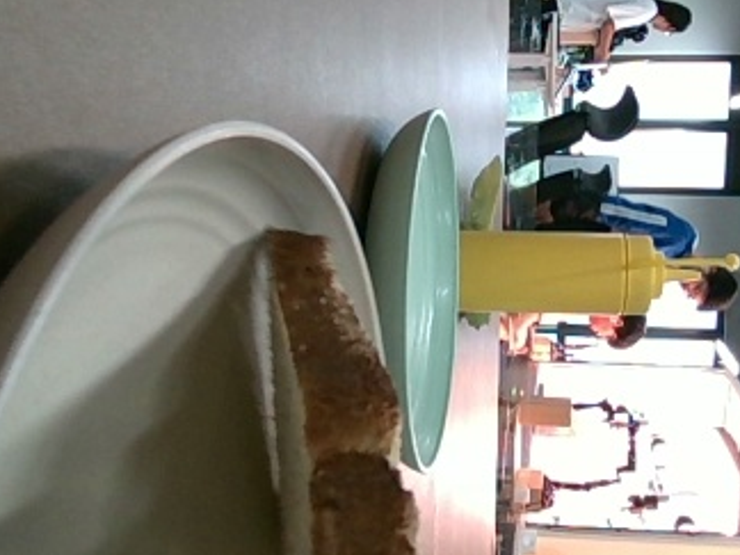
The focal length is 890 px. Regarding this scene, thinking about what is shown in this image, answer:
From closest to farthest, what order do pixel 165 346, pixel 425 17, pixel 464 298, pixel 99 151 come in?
pixel 99 151 < pixel 165 346 < pixel 425 17 < pixel 464 298

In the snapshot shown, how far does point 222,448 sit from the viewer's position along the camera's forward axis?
0.245 meters

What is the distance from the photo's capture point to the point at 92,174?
0.185 meters

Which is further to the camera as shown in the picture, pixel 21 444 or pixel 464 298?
pixel 464 298

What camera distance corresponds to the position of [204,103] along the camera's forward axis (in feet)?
0.790

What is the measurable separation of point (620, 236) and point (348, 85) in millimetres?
336

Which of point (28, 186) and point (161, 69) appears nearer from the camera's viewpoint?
point (28, 186)

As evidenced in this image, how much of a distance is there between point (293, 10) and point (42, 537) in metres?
0.208

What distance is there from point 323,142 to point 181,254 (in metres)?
0.152

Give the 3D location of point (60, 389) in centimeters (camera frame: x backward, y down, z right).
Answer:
(-16.9, 2.1, -5.8)

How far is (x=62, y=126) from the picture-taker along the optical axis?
0.174 m

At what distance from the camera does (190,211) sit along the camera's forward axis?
0.709 feet

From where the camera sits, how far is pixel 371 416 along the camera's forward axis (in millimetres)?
170

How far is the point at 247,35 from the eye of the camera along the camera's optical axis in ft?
0.889

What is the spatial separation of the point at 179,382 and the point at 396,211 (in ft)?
0.687

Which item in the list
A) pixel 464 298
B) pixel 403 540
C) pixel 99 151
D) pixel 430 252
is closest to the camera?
pixel 403 540

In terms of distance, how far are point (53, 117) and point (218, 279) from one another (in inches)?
2.98

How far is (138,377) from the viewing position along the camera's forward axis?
199 millimetres

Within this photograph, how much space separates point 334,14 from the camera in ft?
1.218

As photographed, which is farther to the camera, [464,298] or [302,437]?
[464,298]

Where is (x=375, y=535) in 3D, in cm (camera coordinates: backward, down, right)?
(-14.1, 4.1, 0.1)

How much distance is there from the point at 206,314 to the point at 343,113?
18.0 cm

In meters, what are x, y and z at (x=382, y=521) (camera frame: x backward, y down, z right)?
(-0.143, 0.039, 0.002)
